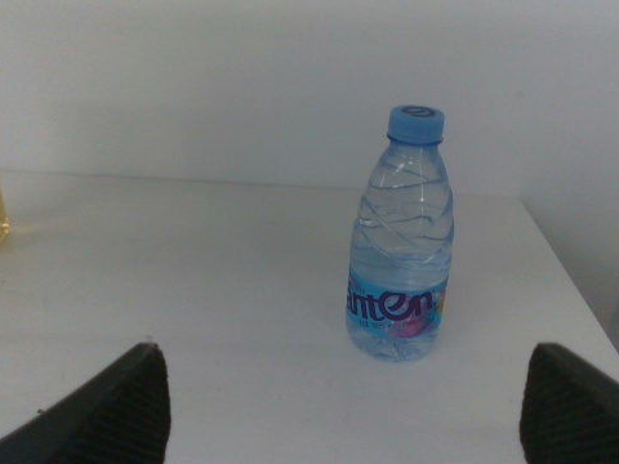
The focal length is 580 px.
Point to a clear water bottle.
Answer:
[405, 245]

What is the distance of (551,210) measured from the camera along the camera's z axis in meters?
0.655

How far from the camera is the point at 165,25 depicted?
0.570 meters

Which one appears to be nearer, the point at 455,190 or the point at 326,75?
the point at 326,75

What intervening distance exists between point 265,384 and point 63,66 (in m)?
0.408

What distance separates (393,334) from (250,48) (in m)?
0.339

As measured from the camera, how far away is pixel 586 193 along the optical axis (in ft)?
2.108

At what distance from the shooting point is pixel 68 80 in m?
0.603

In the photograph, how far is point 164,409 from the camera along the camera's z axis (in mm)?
116

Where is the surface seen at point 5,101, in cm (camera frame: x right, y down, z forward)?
(-31.7, -13.7, 61.7)

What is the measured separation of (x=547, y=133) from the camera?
0.610 metres

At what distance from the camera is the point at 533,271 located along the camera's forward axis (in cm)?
51.8

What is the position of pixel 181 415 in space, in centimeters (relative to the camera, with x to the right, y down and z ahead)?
(-7.6, 11.0, 35.0)

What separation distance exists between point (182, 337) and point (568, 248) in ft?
1.557

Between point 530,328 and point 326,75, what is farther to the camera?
point 326,75

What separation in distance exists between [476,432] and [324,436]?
0.092 meters

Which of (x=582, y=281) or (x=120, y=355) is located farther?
(x=582, y=281)

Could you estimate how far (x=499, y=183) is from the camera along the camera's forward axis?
0.642 metres
